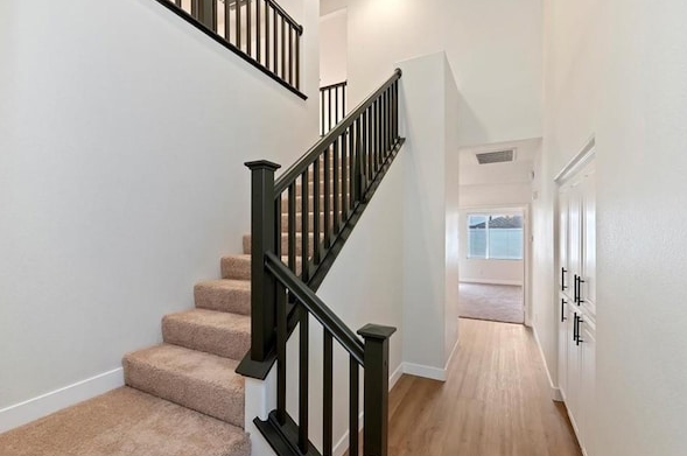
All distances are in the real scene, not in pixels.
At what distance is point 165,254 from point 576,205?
3.08 m

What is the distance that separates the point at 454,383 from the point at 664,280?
260cm

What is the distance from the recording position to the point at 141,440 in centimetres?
153

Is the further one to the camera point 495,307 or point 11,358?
point 495,307

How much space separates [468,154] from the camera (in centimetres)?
497

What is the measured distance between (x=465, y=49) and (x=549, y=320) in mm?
3678

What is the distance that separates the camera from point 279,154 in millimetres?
3534

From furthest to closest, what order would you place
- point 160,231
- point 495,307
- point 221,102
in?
point 495,307 → point 221,102 → point 160,231

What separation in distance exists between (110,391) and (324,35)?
22.0 ft

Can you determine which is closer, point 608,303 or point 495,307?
point 608,303

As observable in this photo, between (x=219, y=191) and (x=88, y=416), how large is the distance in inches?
67.9

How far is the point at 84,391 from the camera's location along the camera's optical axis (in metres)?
1.91

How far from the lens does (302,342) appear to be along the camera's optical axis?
1.48 m

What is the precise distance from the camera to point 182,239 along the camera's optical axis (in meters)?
2.48

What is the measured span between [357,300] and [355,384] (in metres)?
1.10

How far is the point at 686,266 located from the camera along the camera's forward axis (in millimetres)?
900

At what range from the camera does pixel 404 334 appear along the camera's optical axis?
3471 millimetres

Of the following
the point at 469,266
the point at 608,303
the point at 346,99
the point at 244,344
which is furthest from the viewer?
the point at 469,266

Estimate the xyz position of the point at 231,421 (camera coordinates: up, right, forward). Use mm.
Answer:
(-986, -568, 1646)

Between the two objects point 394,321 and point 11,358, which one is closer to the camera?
point 11,358

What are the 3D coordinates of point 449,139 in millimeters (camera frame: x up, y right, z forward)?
(1034, 1242, 3651)

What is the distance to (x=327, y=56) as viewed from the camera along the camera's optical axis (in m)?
7.05

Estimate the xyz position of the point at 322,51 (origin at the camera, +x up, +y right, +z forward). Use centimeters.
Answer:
(389, -45, 701)
